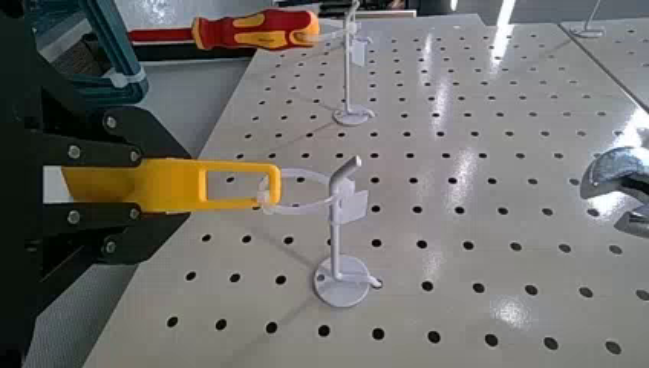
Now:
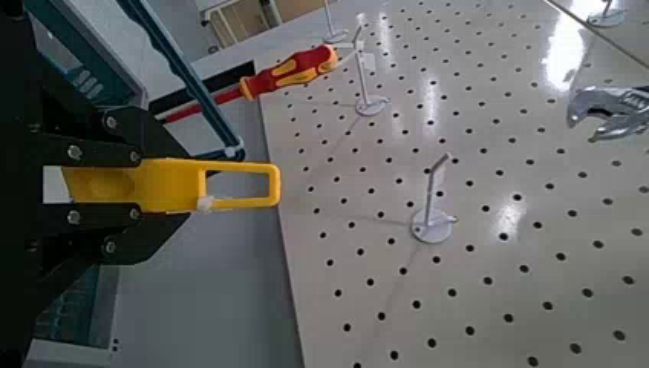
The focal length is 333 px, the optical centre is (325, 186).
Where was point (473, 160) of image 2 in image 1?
[442, 217]
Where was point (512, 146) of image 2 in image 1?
[499, 217]
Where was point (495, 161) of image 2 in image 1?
[468, 229]
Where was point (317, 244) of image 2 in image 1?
[193, 247]
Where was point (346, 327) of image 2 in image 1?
out of view
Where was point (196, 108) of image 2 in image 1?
[137, 35]
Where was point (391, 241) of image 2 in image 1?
[280, 280]
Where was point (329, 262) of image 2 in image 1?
[190, 276]
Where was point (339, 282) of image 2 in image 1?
[182, 309]
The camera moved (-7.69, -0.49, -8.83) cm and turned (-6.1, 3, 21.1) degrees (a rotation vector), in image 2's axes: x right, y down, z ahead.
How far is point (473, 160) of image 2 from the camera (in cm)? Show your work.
In image 1: (442, 217)
Lens distortion: small
Without the rotation = (442, 217) rotated by (6.1, -3, -21.1) degrees = (420, 142)
Parallax in x = 420 - 473 = -53 px
Pixels from centre = 420 - 325 = 95 px
Depth = (focal length * move right - pixels from centre * move ahead) / parallax = (333 * (-7.69) - 95 * (-8.83)) / (-53) = (-2560.77 - (-838.85)) / (-53) = -1721.92 / (-53) = 32.5 cm
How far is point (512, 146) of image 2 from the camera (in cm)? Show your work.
In image 1: (499, 217)
Lens distortion: small
Without the rotation = (499, 217) rotated by (6.1, -3, -21.1) degrees = (472, 122)
Parallax in x = 472 - 512 = -40 px
Pixels from centre = 472 - 325 = 147 px
Depth = (focal length * move right - pixels from centre * move ahead) / parallax = (333 * (-7.69) - 147 * (-8.83)) / (-40) = (-2560.77 - (-1298.01)) / (-40) = -1262.76 / (-40) = 31.6 cm
